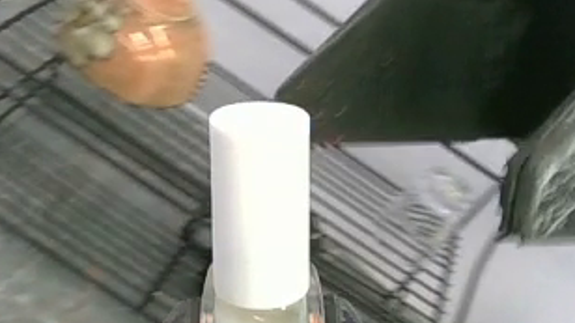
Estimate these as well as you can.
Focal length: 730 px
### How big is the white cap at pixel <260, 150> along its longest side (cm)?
close to 3.3 centimeters

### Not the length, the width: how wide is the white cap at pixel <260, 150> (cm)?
I'd say 1.5 centimeters.

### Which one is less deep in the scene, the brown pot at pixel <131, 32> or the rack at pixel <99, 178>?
The brown pot, I think.

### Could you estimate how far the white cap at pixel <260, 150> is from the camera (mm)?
110 millimeters from the camera.

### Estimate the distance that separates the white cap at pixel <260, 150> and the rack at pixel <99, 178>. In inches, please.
Around 25.0 inches.

